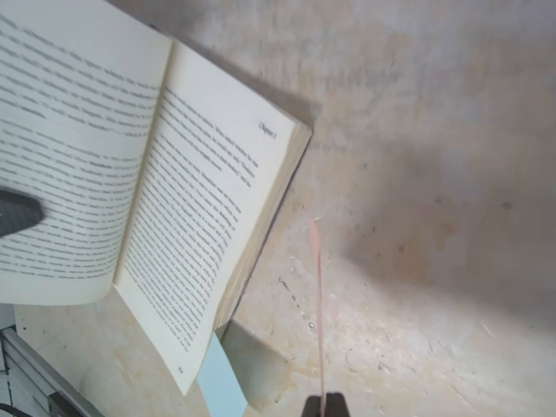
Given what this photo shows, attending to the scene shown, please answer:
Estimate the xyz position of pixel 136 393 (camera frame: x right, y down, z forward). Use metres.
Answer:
(-0.141, 0.175, 0.300)

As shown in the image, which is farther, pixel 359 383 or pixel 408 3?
pixel 359 383

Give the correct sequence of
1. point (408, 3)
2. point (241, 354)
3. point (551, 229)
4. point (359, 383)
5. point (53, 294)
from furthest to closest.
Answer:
point (53, 294), point (241, 354), point (359, 383), point (408, 3), point (551, 229)

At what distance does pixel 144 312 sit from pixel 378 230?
0.22m

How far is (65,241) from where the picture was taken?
224 mm

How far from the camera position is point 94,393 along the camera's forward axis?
36.2 cm

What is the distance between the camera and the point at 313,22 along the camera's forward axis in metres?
0.15

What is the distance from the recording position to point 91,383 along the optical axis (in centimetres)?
36.4

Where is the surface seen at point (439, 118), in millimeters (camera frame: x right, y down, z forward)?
(68, -35, 115)

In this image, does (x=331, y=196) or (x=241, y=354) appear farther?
(x=241, y=354)

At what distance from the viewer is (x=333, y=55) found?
14.3 centimetres

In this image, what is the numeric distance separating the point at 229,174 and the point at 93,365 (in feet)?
1.03

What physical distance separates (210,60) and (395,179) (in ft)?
0.45

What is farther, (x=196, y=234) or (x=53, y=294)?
(x=53, y=294)

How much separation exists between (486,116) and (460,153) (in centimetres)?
1.5

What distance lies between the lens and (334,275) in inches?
5.91

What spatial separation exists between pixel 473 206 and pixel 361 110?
65 millimetres

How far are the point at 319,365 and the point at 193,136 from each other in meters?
0.15

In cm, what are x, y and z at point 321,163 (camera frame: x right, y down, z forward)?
(2.4, -2.2, 15.0)

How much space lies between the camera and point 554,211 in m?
0.09

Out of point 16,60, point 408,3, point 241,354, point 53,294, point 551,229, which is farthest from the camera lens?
point 53,294

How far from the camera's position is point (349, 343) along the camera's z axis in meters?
0.15

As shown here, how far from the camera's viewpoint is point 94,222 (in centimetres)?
22.3
